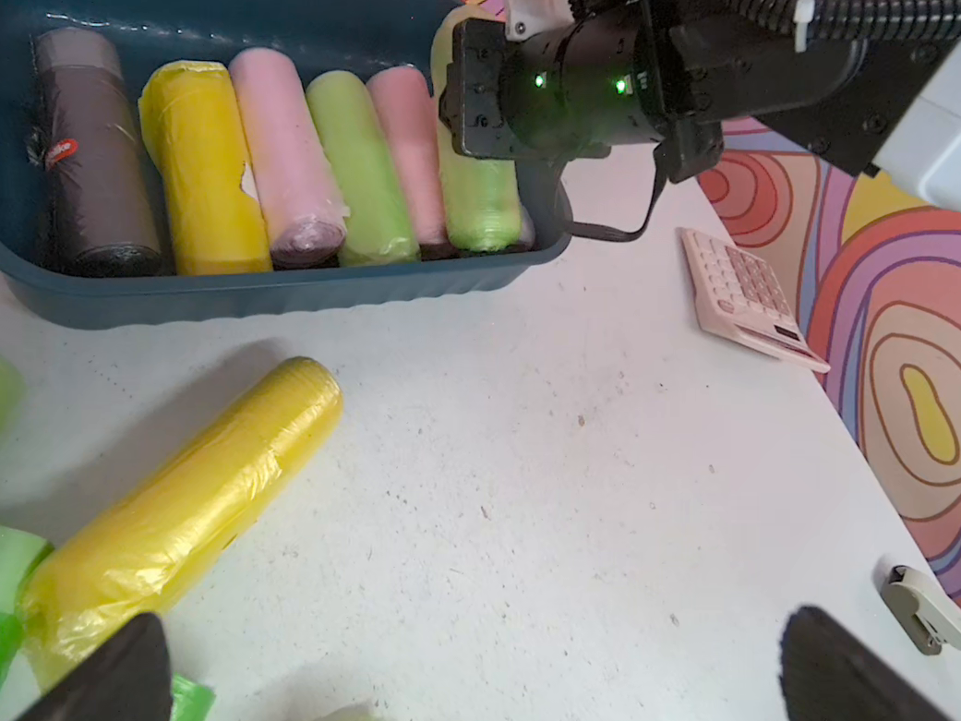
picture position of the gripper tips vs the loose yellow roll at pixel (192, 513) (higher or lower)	Lower.
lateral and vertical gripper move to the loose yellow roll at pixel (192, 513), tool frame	Left 119 mm, down 110 mm.
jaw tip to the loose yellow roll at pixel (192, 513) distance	213 mm.
